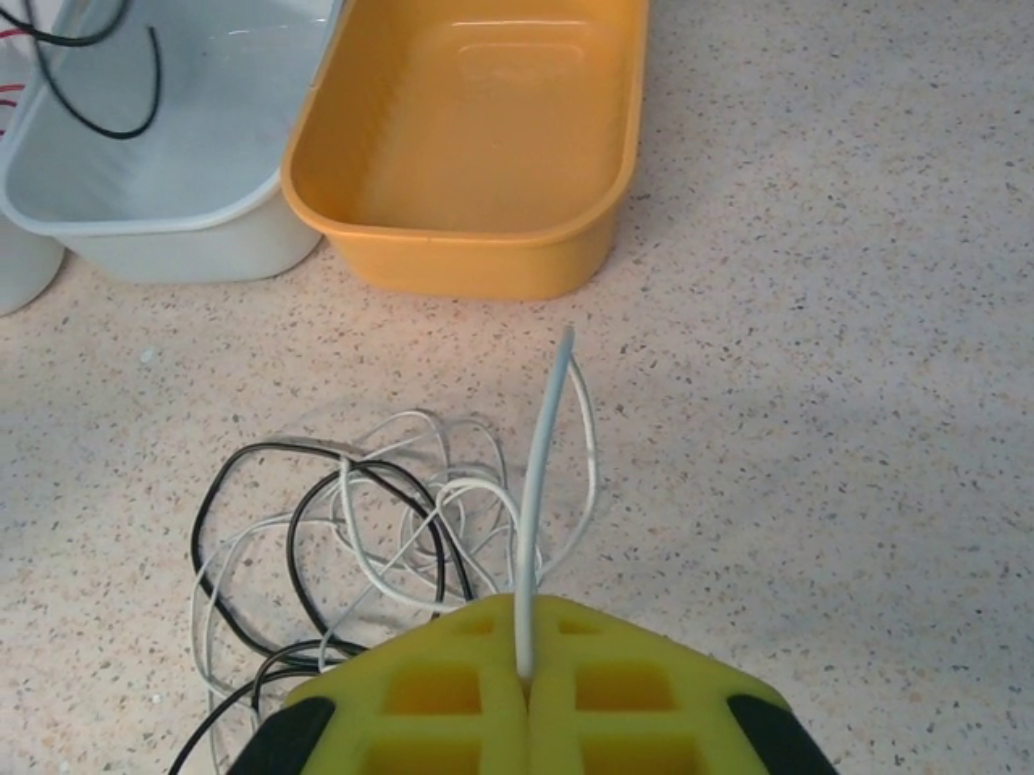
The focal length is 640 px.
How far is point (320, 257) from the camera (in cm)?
35.5
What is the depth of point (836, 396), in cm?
28.2
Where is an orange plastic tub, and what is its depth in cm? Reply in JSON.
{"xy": [461, 152], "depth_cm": 37.2}
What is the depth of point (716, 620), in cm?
24.7
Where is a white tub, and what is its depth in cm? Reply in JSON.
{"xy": [181, 202], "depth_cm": 38.4}
